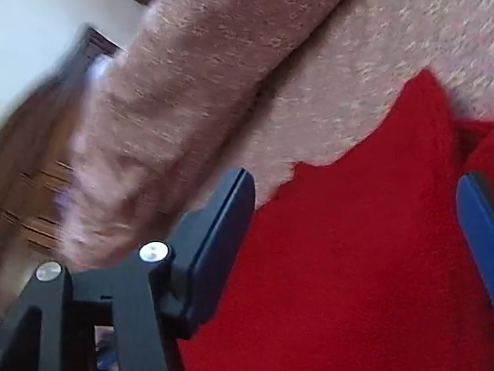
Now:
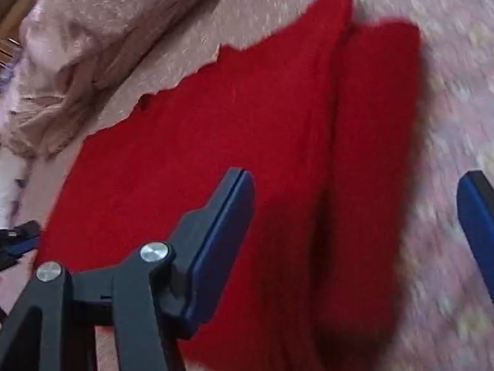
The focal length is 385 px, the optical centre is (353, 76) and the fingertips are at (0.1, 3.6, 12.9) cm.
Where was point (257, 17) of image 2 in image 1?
[325, 121]
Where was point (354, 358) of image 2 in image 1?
out of view
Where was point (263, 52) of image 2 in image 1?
[352, 165]
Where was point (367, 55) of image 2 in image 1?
out of view
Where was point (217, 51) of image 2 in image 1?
[291, 168]
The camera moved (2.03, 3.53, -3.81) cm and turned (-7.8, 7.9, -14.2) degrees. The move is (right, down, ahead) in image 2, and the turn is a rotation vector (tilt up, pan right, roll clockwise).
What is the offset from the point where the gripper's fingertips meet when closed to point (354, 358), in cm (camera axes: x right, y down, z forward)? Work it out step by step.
In image 1: out of view, so can't triangulate
Depth by eye ≈ 11.7 cm
Right of the camera ≈ 0.0 cm
Down from the camera ≈ 10.6 cm
From the fingertips = (right, down, depth) - fingertips = (0.0, 10.6, 11.7) - (0.1, 3.6, 12.9) = (-0.1, 7.0, -1.2) cm
Is that point where the fingertips would close? no
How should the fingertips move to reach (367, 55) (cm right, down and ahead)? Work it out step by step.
In image 1: out of view, so can't triangulate
Depth by eye ≈ 17.7 cm
Right of the camera = (x - centre x) * depth / focal length = (367 - 353) * 17.7 / 385 = 0.6 cm
Down from the camera = (y - centre y) * depth / focal length = (55 - 76) * 17.7 / 385 = -1.0 cm
From the fingertips = (right, down, depth) - fingertips = (0.6, -1.0, 17.7) - (0.1, 3.6, 12.9) = (0.5, -4.6, 4.8) cm
Is that point where the fingertips would close? no
